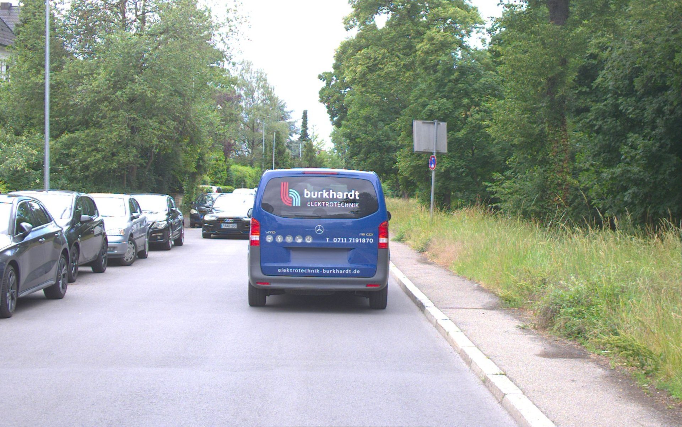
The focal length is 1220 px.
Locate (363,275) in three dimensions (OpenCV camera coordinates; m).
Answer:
(0.31, 0.81, 15.09)

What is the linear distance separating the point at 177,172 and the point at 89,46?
26.3 ft

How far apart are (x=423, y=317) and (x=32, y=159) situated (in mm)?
35020

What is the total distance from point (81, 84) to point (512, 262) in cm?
3630

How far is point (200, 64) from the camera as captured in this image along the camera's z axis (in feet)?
180

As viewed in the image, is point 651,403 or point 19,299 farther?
point 19,299

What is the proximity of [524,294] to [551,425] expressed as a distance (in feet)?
28.7

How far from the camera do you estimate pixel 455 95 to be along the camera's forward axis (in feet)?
184

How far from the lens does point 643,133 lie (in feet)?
120

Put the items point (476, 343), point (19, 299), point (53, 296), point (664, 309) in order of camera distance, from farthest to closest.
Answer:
point (53, 296) → point (19, 299) → point (476, 343) → point (664, 309)

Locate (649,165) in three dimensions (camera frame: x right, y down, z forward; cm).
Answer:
(916, -126, 3587)

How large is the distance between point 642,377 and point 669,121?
26.7m

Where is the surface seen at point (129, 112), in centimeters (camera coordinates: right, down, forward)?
(-845, -386, 4910)

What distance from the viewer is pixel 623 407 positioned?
8.56 meters

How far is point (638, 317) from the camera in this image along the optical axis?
11.6 meters

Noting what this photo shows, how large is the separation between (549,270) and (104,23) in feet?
131

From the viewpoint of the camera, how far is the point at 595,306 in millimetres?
12434

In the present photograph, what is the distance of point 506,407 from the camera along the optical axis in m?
8.93

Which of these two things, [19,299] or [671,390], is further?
[19,299]

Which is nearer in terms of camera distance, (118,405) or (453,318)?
(118,405)

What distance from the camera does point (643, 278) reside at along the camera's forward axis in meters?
13.3

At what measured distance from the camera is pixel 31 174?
158ft

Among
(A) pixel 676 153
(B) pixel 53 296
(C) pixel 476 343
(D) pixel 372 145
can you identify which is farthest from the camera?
(D) pixel 372 145
